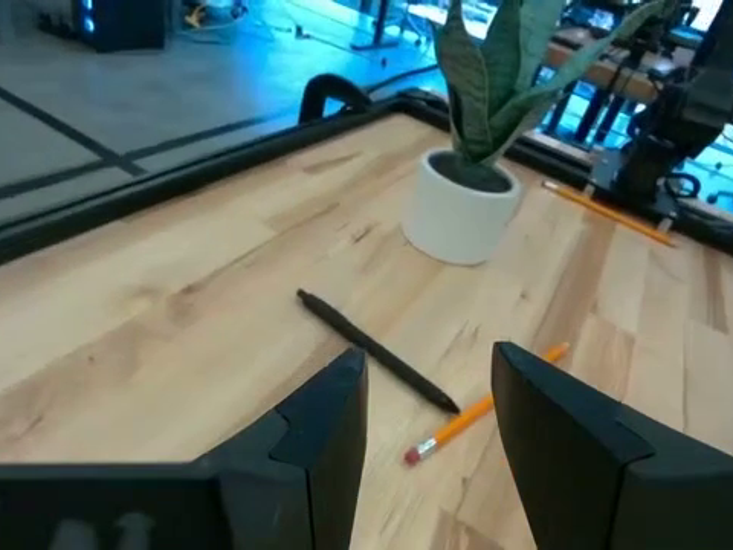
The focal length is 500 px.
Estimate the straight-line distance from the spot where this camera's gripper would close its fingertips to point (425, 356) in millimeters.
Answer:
254

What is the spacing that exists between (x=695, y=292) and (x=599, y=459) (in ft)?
1.907

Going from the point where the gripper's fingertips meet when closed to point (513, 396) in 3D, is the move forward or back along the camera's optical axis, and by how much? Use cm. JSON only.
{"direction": "back", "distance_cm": 1.9}

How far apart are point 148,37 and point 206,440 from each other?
3.734 metres

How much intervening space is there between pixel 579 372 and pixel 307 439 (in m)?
0.367

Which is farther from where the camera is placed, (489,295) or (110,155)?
(110,155)

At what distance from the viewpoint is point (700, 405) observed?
0.381 metres

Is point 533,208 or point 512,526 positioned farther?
point 533,208

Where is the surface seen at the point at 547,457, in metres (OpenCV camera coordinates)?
(0.029, 0.029, 0.077)

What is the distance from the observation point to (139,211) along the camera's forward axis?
16.53 inches

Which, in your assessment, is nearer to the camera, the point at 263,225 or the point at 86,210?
the point at 86,210

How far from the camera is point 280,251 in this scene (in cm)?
42.0

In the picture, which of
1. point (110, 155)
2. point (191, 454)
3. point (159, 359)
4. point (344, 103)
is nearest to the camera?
point (191, 454)

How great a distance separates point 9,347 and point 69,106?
2686mm

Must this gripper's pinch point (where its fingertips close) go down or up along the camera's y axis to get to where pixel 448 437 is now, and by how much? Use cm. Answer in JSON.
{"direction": "down", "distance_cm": 8.0}

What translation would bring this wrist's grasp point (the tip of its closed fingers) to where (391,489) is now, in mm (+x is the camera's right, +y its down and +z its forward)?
(0, 98, 161)

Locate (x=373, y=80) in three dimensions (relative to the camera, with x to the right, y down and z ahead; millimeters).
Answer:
(59, -1579, 4025)

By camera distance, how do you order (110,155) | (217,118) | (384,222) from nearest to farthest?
(384,222) < (110,155) < (217,118)

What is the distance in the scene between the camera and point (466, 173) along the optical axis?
0.444 m

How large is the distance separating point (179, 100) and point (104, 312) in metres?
2.876

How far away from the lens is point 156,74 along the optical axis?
3.071 m

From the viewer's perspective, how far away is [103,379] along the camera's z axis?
0.284 meters

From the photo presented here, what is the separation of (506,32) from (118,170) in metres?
2.113

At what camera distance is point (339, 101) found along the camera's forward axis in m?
0.724

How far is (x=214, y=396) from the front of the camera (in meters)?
0.292

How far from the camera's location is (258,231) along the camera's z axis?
436 mm

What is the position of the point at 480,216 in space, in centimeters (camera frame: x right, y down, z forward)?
(10.1, -5.2, 43.5)
